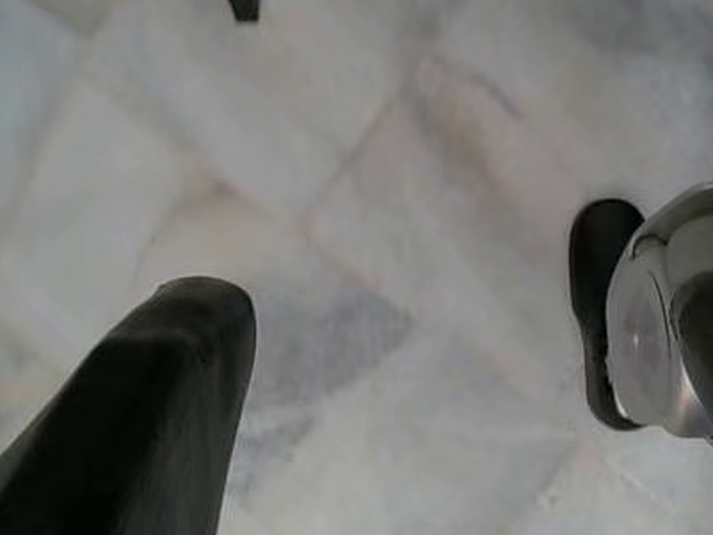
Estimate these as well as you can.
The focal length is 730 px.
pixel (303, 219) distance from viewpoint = 658 millimetres
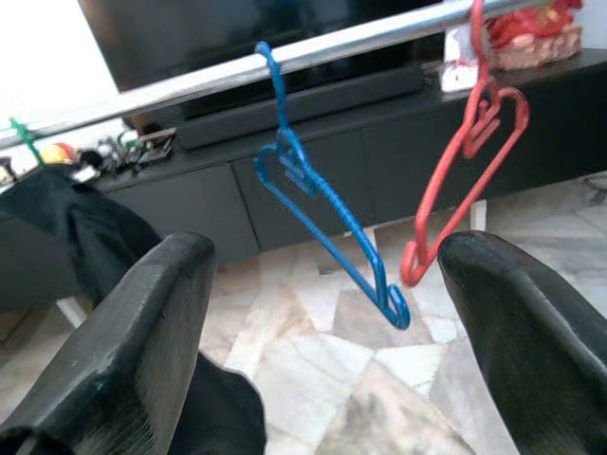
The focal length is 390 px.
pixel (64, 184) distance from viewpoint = 375 millimetres
